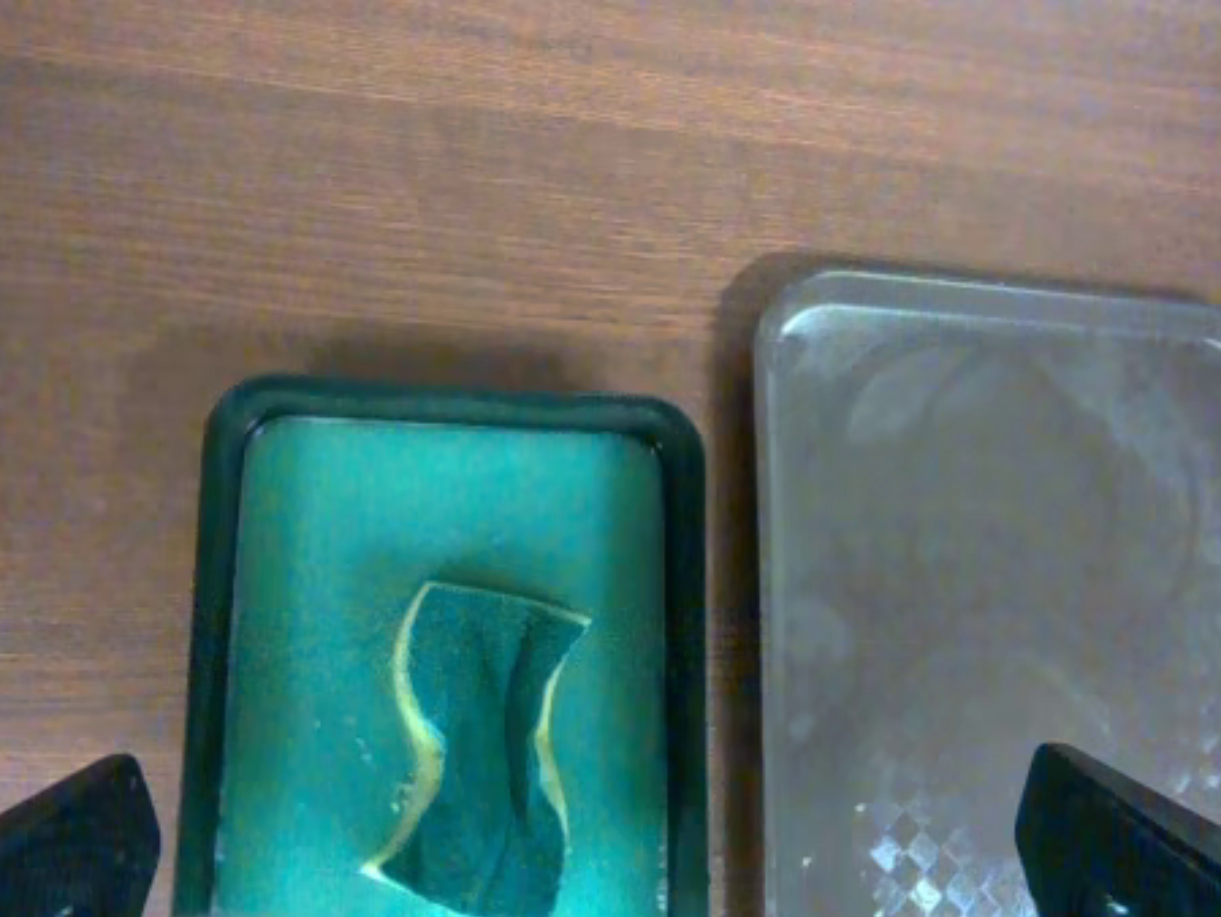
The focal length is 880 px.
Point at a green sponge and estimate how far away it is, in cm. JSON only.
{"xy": [473, 853], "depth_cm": 31.9}
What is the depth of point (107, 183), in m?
0.369
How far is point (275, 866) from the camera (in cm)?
32.8
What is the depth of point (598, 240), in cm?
40.8
